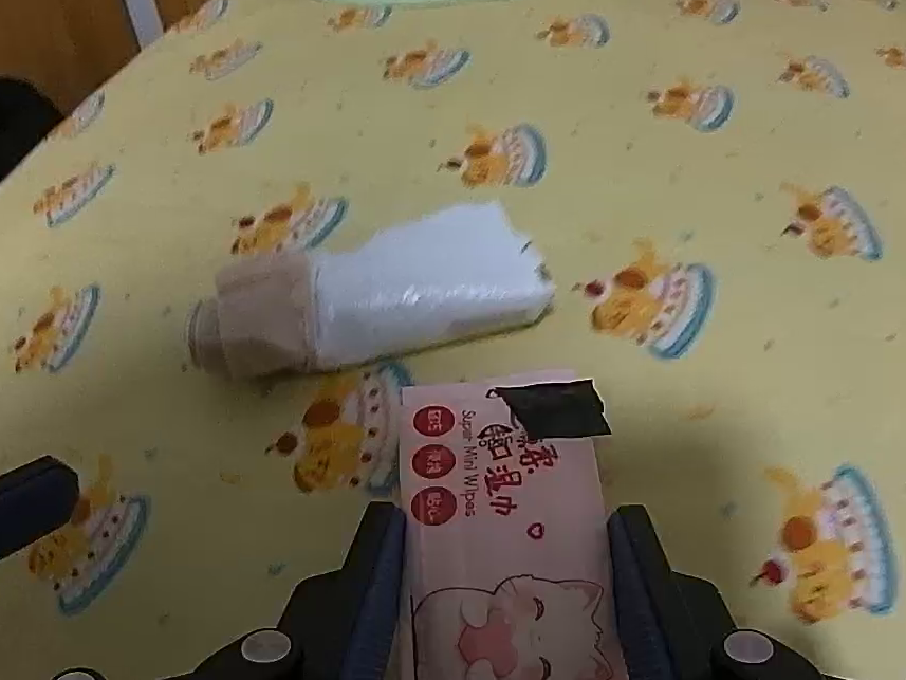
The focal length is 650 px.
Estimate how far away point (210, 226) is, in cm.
20.5
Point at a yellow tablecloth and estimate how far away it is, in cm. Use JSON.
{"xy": [776, 165], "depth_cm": 21.7}
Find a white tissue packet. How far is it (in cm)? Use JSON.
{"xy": [427, 292], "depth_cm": 15.8}
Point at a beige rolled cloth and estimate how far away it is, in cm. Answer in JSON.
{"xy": [247, 329], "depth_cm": 14.9}
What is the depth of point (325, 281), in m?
0.159
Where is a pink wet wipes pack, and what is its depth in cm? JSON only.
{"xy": [512, 609], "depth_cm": 10.8}
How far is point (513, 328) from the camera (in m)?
0.172
